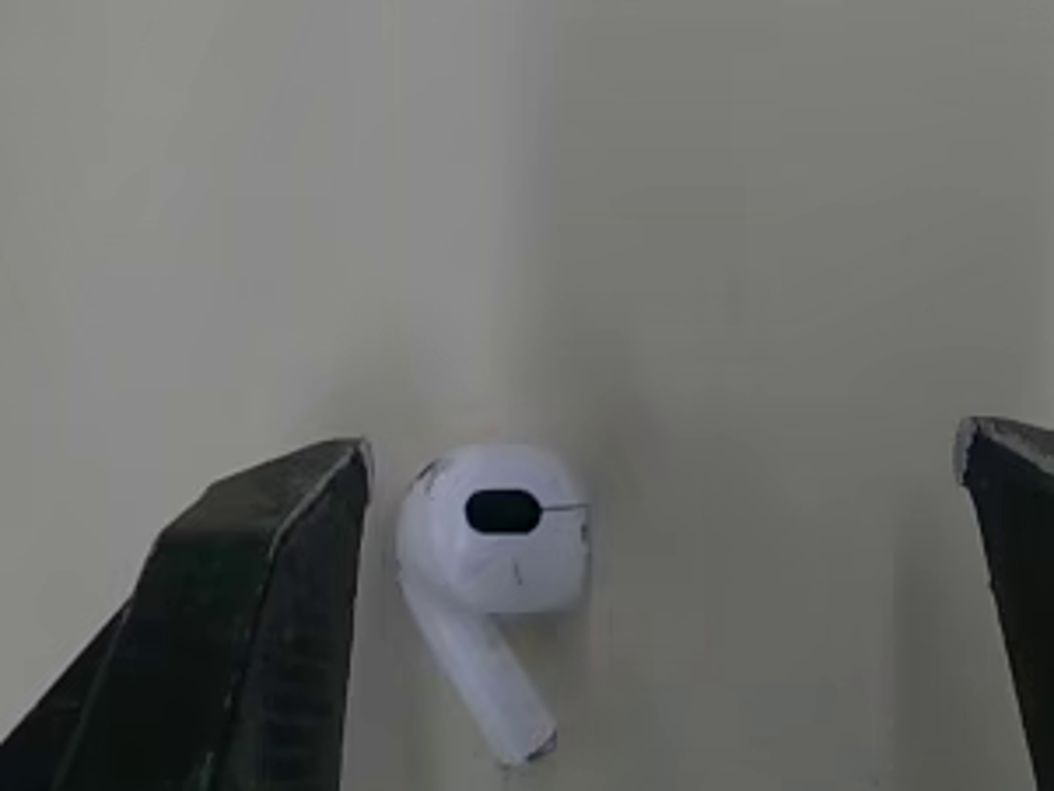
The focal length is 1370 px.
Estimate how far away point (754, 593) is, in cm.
12.3
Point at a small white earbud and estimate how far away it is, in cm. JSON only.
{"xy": [491, 544], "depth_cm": 11.8}
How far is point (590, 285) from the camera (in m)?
0.120
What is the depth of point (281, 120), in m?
0.117
